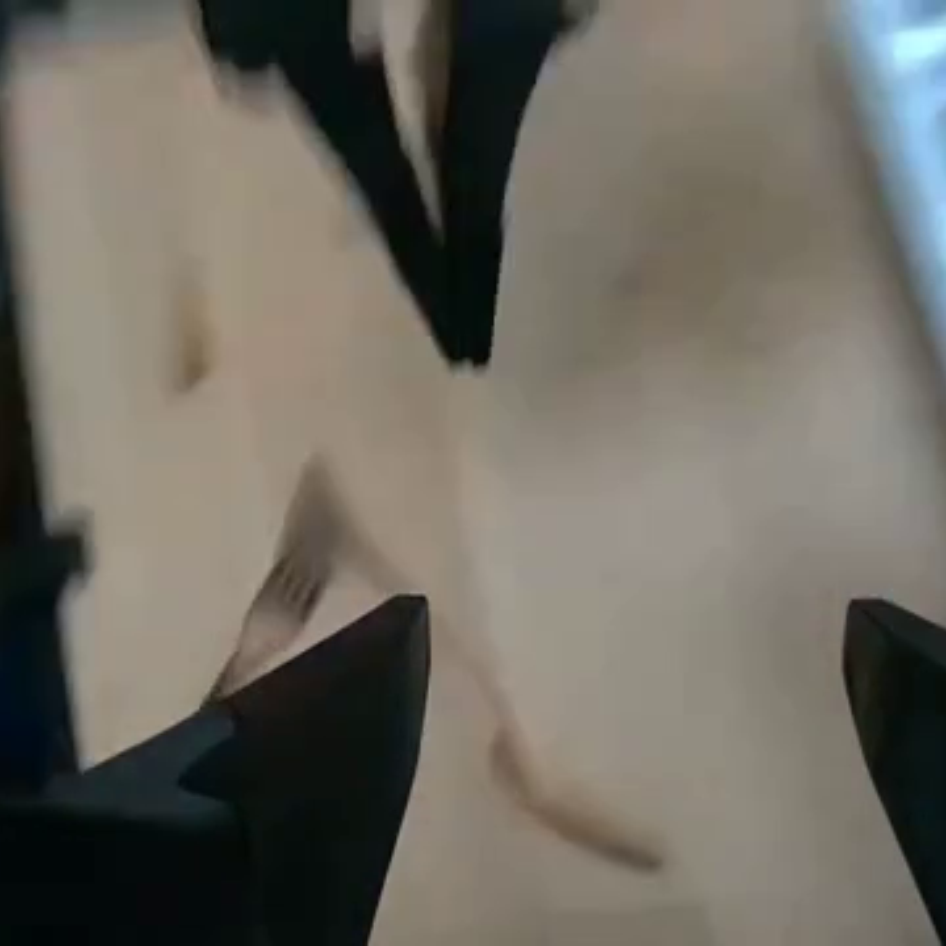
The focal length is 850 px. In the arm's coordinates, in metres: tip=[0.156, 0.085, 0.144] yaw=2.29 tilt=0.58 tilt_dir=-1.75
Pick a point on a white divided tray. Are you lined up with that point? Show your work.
White divided tray: at (939, 53)
Where the gripper would land: (788, 582)
Offset right in the picture ≈ 0.045 m
Offset up in the picture ≈ 0.149 m
Picture right, in the arm's axes = (cos(yaw), sin(yaw)) = (cos(2.29), sin(2.29)) = (-0.659, 0.752)
Picture up, in the arm's axes = (-sin(yaw), cos(yaw)) = (-0.752, -0.659)
Move = offset right × picture right + offset up × picture up = 0.045 × (-0.659, 0.752) + 0.149 × (-0.752, -0.659) = (-0.142, -0.064) m
Target = tip + move = (0.156, 0.085) + (-0.142, -0.064) = (0.014, 0.021) m
Length of the move = √((-0.142)² + (-0.064)²) = 0.156 m
Lined up (within 0.02 m)? 0.156 ≥ 0.02, so no
